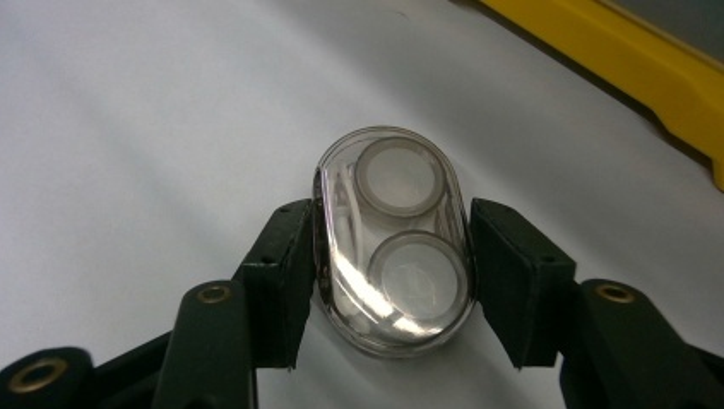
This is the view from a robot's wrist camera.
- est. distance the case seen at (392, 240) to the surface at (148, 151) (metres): 0.086
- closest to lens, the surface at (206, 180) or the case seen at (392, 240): case seen at (392, 240)
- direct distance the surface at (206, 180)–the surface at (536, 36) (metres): 0.138
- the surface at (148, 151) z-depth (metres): 0.121
